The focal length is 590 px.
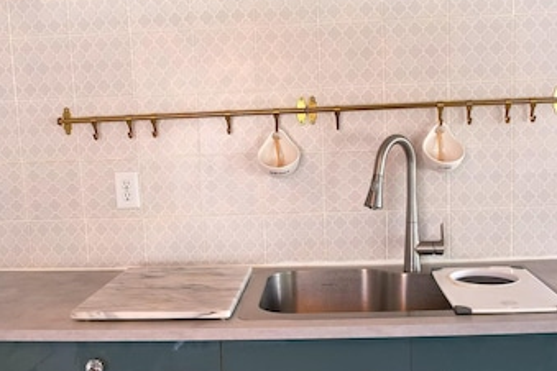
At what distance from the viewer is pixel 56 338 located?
133 cm

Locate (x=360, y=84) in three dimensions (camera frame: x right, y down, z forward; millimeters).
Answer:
(248, -303, 1796)

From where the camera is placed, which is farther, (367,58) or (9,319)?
(367,58)

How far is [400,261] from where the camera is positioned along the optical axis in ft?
5.97

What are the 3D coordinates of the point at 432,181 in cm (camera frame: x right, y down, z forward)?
(47, -1, 180)

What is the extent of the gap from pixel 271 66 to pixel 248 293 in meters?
0.69

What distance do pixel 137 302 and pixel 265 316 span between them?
1.07 ft

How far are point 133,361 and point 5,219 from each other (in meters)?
0.84

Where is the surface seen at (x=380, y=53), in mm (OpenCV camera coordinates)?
(304, -393, 1785)

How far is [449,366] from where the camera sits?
131 cm

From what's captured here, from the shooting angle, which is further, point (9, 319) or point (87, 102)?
point (87, 102)

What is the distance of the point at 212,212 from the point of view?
6.07 ft

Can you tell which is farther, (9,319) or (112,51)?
(112,51)

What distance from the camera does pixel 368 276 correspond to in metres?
1.78

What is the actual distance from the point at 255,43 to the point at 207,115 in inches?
10.3

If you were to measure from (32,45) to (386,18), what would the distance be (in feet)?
3.60

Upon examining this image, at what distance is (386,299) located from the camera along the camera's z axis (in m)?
1.76

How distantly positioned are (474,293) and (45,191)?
1.34 m

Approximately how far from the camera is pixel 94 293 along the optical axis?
62.9 inches

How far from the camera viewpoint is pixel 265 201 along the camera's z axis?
6.03 feet

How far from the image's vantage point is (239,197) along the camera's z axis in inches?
72.5
